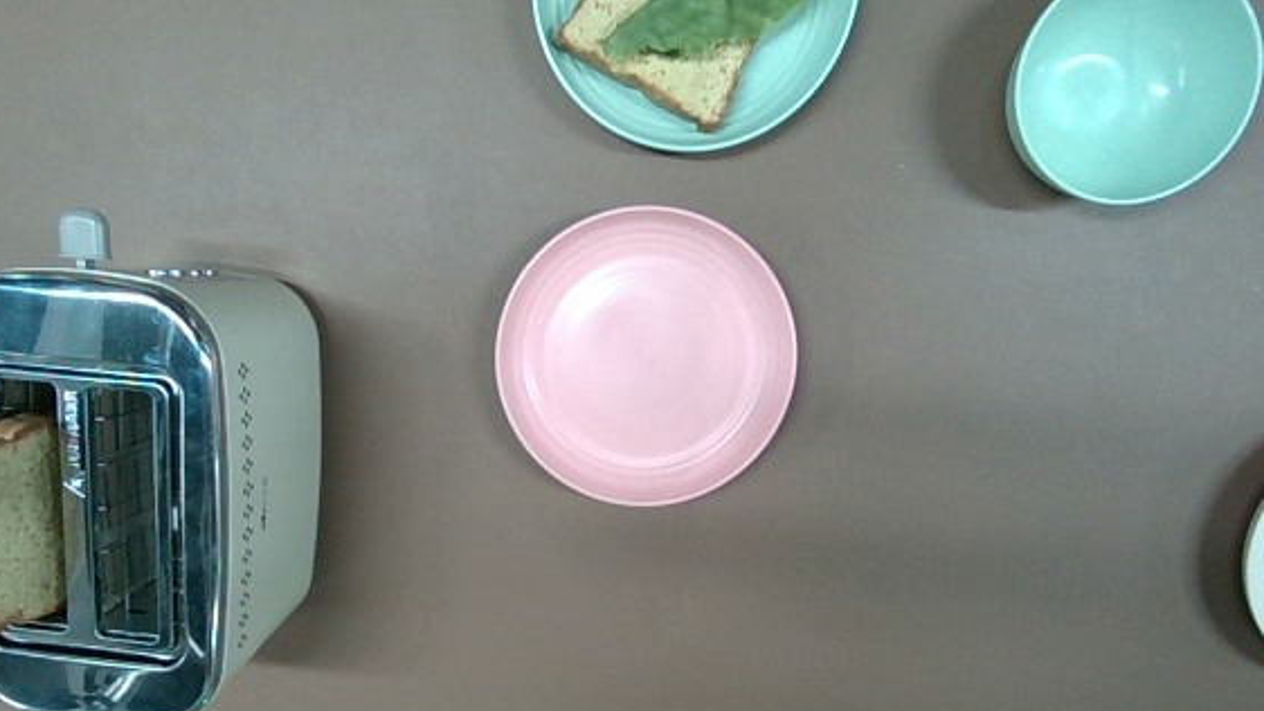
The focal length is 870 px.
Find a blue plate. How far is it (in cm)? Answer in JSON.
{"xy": [797, 55], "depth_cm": 54.3}
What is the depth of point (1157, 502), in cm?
59.5
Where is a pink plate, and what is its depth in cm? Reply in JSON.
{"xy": [646, 349], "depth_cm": 59.7}
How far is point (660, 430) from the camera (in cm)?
60.7
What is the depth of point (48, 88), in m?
0.586
